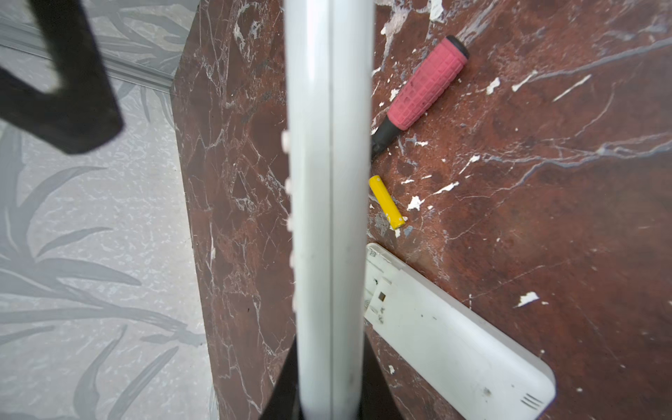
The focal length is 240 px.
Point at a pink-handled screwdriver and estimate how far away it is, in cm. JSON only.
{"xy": [444, 62], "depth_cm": 14.1}
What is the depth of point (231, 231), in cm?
38.1
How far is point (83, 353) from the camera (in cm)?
38.0
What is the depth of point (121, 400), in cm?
38.8
